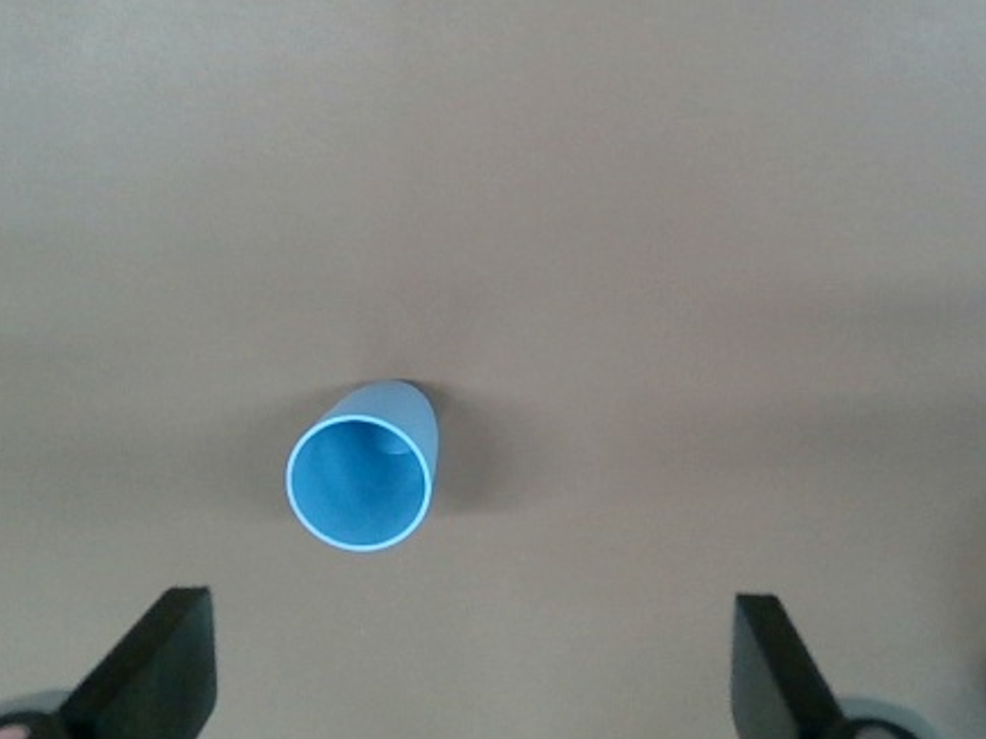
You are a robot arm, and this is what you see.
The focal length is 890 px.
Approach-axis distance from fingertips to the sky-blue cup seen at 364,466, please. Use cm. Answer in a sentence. The forward offset of the sky-blue cup seen at 364,466 from the gripper's fingertips along the gripper's pointing direction is 37.6 centimeters.
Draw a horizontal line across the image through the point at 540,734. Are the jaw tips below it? No.
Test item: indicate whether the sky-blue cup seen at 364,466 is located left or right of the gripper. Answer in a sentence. Relative to the end effector, the sky-blue cup seen at 364,466 falls on the left.
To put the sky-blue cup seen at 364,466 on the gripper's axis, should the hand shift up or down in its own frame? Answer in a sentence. For pointing at the sky-blue cup seen at 364,466, the required vertical shift in the tool frame is down.
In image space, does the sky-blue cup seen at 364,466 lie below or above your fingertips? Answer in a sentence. The sky-blue cup seen at 364,466 appears above the fingertips in the picture.
